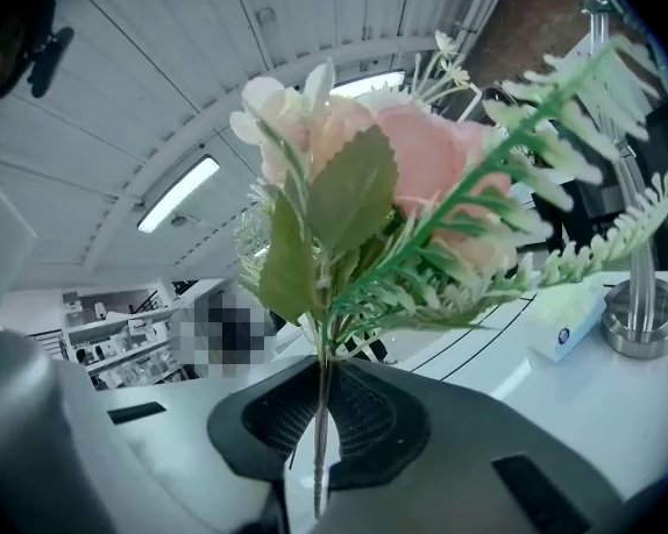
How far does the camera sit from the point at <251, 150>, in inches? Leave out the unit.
73
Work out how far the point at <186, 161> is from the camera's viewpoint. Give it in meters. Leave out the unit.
1.36
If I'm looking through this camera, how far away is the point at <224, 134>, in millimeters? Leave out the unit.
1393
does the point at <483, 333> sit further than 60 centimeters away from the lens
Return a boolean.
False
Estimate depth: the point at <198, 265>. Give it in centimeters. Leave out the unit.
359
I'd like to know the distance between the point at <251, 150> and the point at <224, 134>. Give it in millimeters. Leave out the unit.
475
